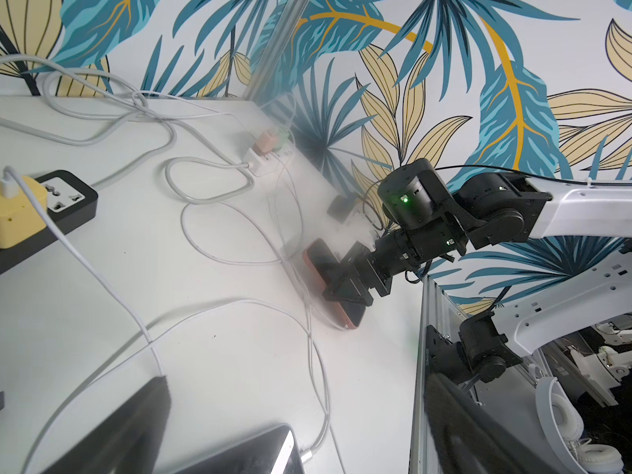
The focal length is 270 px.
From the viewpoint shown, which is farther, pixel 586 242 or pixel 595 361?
pixel 595 361

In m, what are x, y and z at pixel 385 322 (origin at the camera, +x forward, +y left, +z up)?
(0.553, -0.139, -0.163)

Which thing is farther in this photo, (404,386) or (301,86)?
(301,86)

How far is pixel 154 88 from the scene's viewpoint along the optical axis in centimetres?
51.3

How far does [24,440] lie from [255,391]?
0.192m

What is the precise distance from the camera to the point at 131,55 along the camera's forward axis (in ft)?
1.414

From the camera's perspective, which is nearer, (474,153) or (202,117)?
(202,117)

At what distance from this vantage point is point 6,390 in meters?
0.183

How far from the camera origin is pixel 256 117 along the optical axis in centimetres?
73.8

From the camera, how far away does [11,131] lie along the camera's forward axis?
28.8 centimetres

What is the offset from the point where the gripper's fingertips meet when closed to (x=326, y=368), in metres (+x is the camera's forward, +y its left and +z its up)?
(0.293, -0.021, -0.129)

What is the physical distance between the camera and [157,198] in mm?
367

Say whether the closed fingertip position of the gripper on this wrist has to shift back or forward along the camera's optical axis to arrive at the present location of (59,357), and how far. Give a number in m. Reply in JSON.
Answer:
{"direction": "forward", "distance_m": 0.116}

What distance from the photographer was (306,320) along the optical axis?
41.8cm

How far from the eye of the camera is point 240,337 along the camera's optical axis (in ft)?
1.084

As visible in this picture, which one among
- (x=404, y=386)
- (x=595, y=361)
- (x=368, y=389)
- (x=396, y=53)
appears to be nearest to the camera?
(x=368, y=389)

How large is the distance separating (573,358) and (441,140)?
3.673ft

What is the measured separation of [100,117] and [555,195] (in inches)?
24.29

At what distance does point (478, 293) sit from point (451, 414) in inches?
32.84

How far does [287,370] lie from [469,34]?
0.721 metres

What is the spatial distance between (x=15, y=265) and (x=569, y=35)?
91.1cm

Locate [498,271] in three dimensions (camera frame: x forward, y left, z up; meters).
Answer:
(0.753, -0.487, -0.086)

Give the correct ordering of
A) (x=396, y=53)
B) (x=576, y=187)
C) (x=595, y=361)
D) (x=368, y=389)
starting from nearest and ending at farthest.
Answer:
1. (x=576, y=187)
2. (x=368, y=389)
3. (x=396, y=53)
4. (x=595, y=361)

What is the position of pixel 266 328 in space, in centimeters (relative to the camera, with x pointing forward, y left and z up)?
(36.3, 7.0, -11.8)

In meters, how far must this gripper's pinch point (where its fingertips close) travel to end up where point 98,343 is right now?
0.246

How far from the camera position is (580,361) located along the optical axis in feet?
3.776

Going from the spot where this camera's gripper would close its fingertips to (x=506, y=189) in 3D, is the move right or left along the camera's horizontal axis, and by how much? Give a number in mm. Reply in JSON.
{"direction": "right", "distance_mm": 233}
